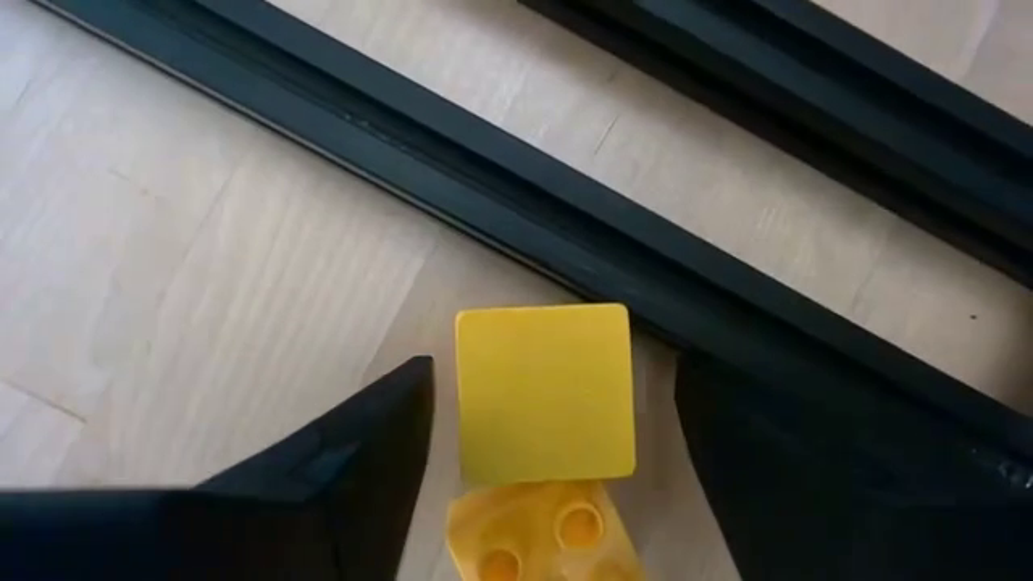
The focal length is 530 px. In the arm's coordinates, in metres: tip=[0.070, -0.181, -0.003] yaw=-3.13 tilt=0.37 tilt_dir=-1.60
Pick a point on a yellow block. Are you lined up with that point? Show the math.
Yellow block: at (543, 392)
Spot straight below the gripper: (569, 380)
Gap right in the image ≈ -0.007 m
Gap up in the image ≈ 0.001 m
Image right, in the arm's axes = (cos(yaw), sin(yaw)) = (cos(-3.13), sin(-3.13)) = (-1.000, -0.012)
Image up, in the arm's axes = (-sin(yaw), cos(yaw)) = (0.012, -1.000)
Move = gap right · image right + gap up · image up = -0.007 · (-1.000, -0.012) + 0.001 · (0.012, -1.000) = (0.007, -0.001) m
Target = tip + move = (0.070, -0.181) + (0.007, -0.001) = (0.077, -0.182) m
Distance to move = √(0.007² + (-0.001)²) = 0.007 m
Lined up (within 0.02 m)? 0.007 < 0.02, so yes
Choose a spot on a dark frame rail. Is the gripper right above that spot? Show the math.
Dark frame rail: at (533, 210)
Spot straight below the gripper: (569, 380)
Gap right in the image ≈ -0.008 m
Gap up in the image ≈ 0.035 m
Image right, in the arm's axes = (cos(yaw), sin(yaw)) = (cos(-3.13), sin(-3.13)) = (-1.000, -0.012)
Image up, in the arm's axes = (-sin(yaw), cos(yaw)) = (0.012, -1.000)
Move = gap right · image right + gap up · image up = -0.008 · (-1.000, -0.012) + 0.035 · (0.012, -1.000) = (0.008, -0.035) m
Target = tip + move = (0.070, -0.181) + (0.008, -0.035) = (0.078, -0.216) m
Distance to move = √(0.008² + (-0.035)²) = 0.036 m
Lined up (within 0.02 m)? 0.036 ≥ 0.02, so no
